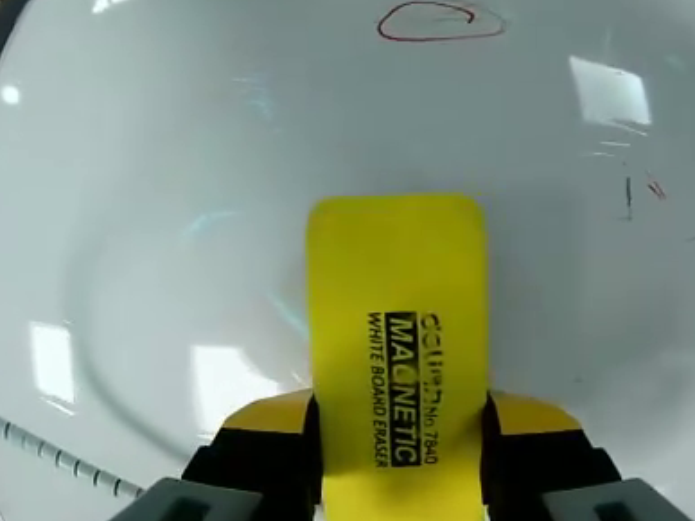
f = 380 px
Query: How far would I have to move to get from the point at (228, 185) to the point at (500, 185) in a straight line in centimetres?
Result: Approximately 10.1 cm
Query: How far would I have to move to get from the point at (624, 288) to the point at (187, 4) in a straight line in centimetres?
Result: Approximately 24.5 cm
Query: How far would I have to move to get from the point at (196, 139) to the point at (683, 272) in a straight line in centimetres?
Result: Approximately 20.8 cm
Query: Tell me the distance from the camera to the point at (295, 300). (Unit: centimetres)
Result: Approximately 13.1 cm
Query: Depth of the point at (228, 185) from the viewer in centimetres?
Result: Approximately 14.0 cm
